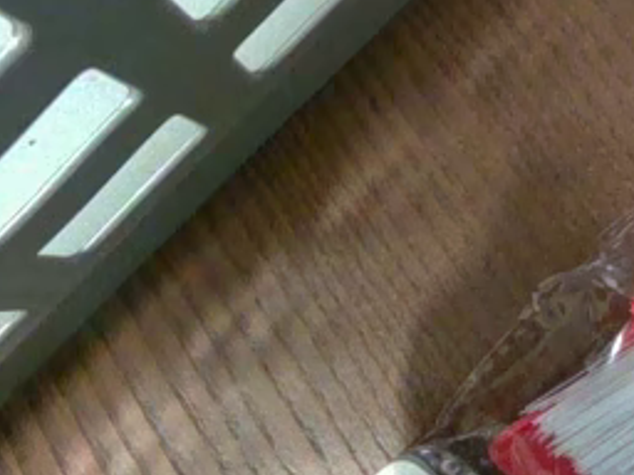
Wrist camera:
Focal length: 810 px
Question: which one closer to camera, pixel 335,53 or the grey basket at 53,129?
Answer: grey basket at 53,129

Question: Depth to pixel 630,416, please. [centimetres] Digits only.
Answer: 13.5

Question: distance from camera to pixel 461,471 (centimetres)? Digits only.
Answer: 14.7

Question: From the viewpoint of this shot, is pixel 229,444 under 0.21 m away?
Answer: Yes

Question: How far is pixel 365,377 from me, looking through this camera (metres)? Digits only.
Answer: 0.160

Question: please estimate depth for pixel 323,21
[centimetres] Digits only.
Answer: 12.6

